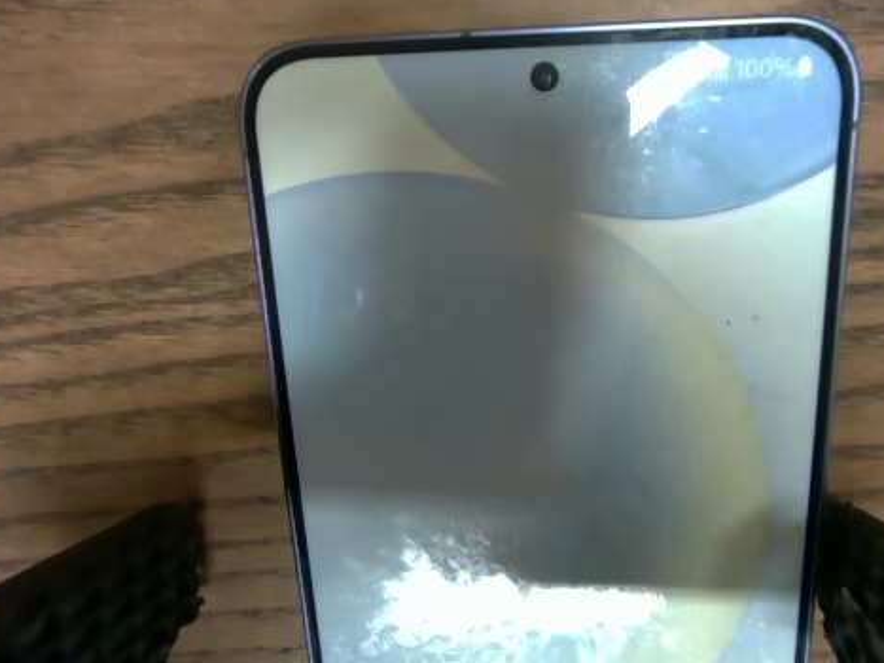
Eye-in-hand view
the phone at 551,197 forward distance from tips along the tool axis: 1.1 centimetres.
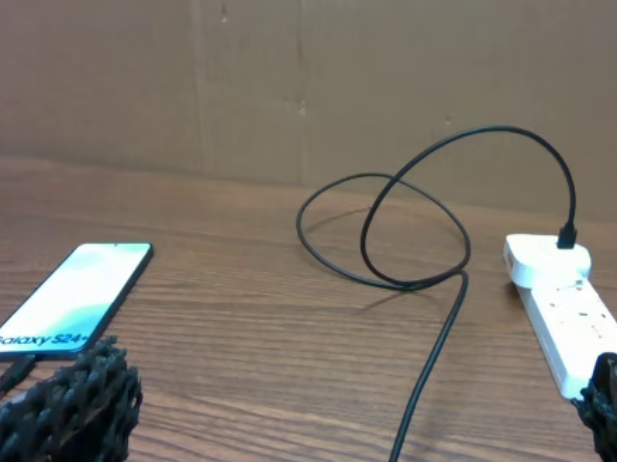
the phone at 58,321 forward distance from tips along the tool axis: 21.5 centimetres.
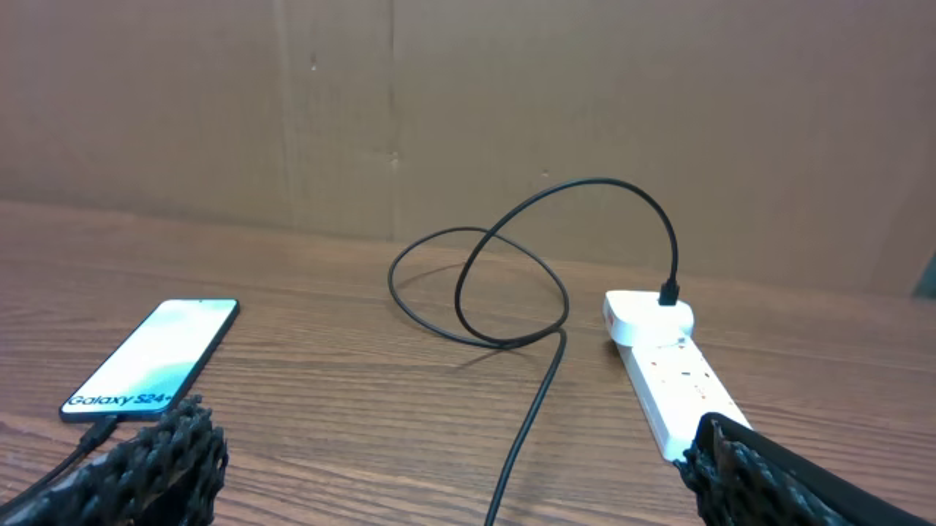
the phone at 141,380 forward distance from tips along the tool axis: 21.5 centimetres.
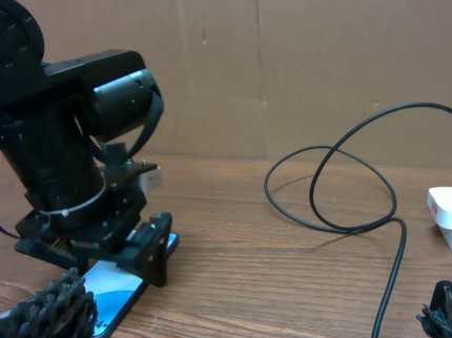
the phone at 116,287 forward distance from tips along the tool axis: 19.4 centimetres.
